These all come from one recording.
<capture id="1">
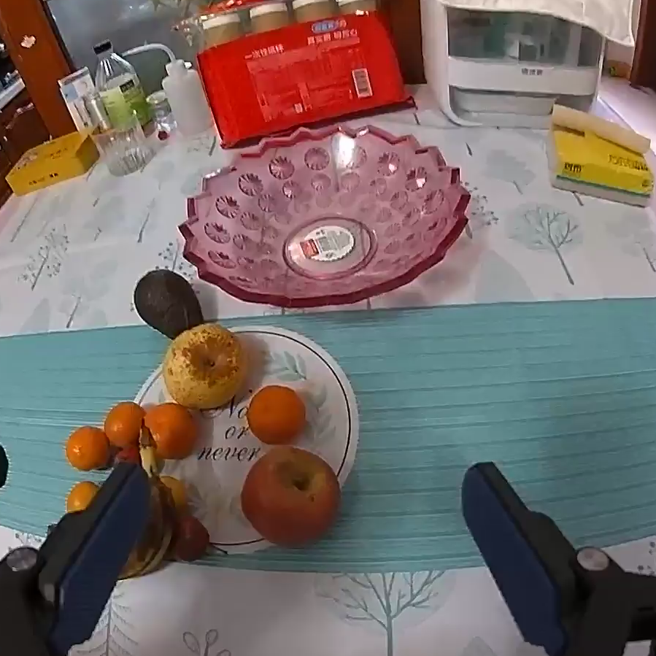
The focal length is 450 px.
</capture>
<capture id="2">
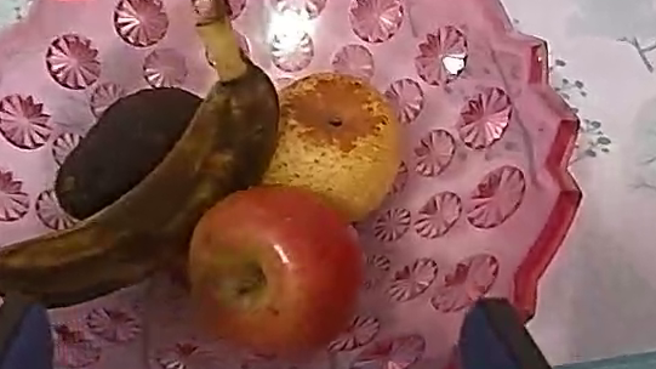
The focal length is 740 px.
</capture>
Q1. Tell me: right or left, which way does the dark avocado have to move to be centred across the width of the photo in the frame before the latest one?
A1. right

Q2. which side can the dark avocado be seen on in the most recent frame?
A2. left

